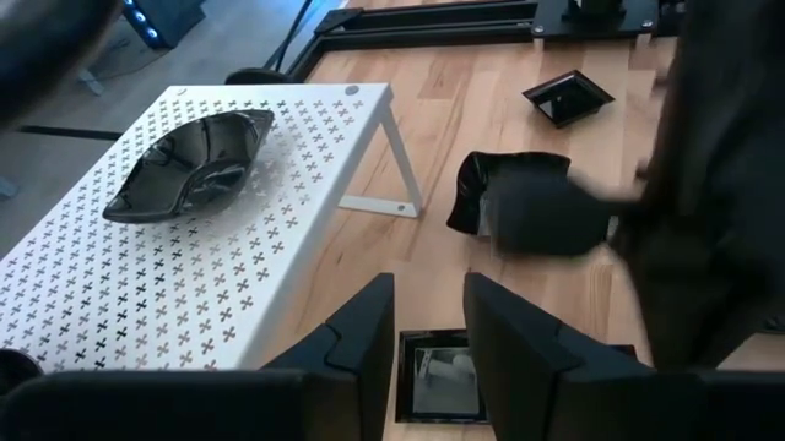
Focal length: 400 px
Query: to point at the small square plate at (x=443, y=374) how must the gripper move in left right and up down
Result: Move 0.023 m to the right and 0.138 m down to align with the small square plate at (x=443, y=374).
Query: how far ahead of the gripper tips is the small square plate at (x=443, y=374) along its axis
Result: 0.129 m ahead.
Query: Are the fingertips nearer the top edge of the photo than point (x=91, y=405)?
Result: Yes.
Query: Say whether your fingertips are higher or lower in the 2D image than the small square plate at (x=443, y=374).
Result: In the 2D image, the fingertips appear higher than the small square plate at (x=443, y=374).
